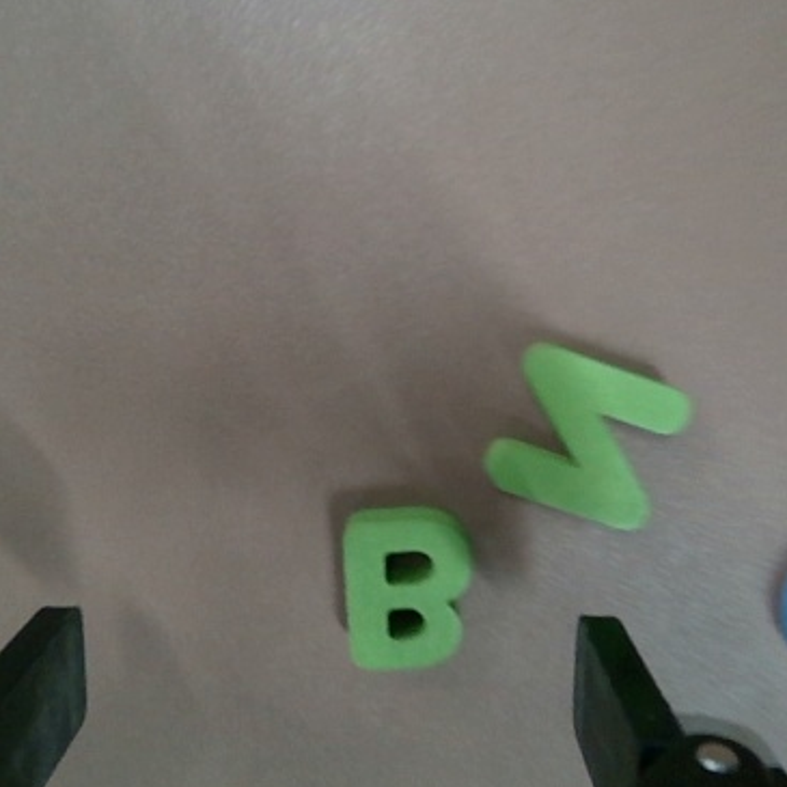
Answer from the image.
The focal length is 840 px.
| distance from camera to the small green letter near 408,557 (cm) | 16.8 |
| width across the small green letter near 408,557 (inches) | 0.9 |
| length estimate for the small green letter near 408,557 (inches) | 1.3 |
